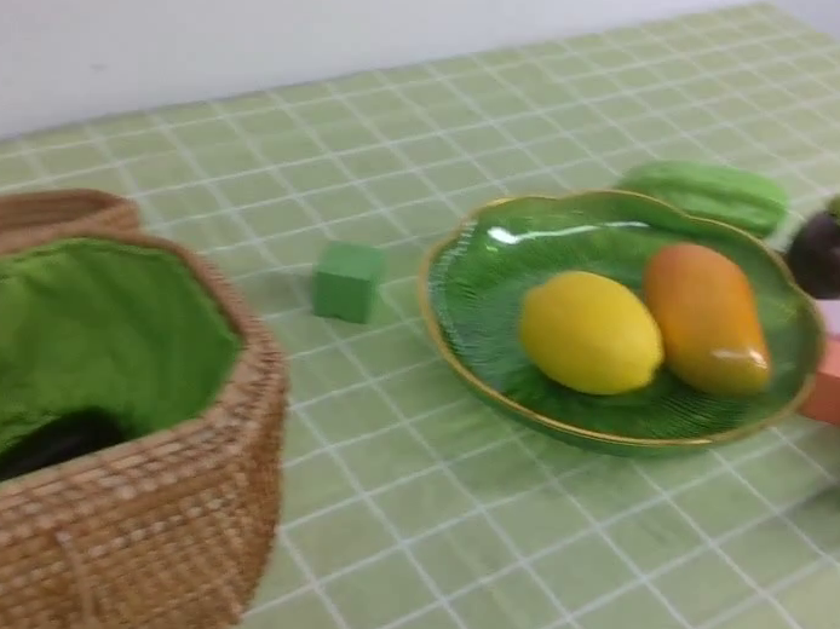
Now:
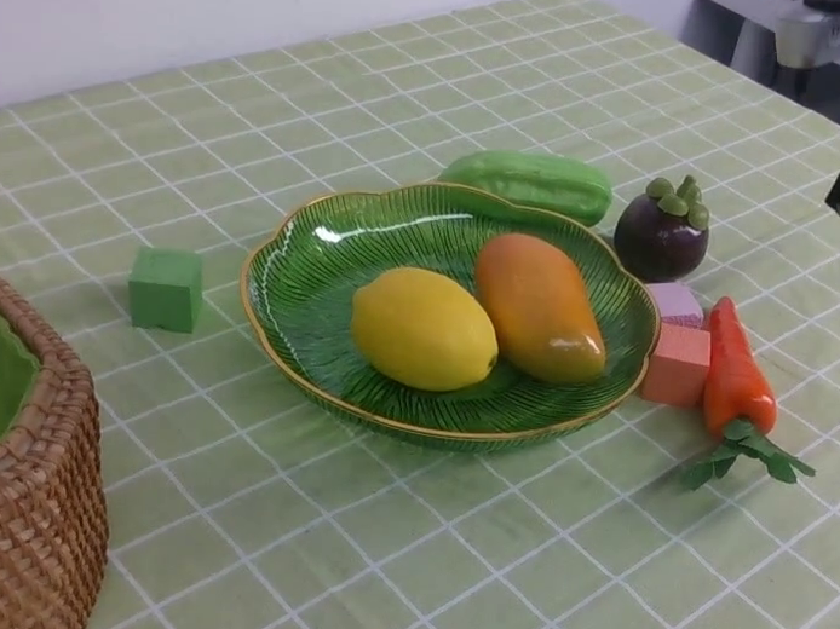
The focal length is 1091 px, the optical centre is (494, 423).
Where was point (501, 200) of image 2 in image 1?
[675, 210]
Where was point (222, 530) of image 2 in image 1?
[382, 514]
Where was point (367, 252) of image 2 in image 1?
[539, 254]
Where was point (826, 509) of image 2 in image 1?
out of view
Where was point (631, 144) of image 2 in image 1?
[809, 159]
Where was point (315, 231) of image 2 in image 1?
[492, 232]
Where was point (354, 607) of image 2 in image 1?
[501, 599]
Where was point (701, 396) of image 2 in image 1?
out of view
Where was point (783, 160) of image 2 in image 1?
out of view
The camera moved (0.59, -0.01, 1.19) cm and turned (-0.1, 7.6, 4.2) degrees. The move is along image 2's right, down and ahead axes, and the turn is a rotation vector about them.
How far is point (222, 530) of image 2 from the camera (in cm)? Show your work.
Same point in image 1: (382, 514)
Lens distortion: small
Without the rotation = (382, 514) rotated by (0.1, -7.6, -4.2) degrees = (240, 528)
Disparity in x = 240 - 222 = 18 px
Pixels from centre = 240 - 494 = -254 px
Depth = (focal length * move right - pixels from centre * move ahead) / disparity = (1091 * 0.59 - (-254) * 1.19) / 18 = (643.69 - (-302.26)) / 18 = 945.95 / 18 = 52.6 cm
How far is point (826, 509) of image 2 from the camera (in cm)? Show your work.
Same point in image 1: out of view, so can't triangulate
Estimated depth ≈ 59.5 cm
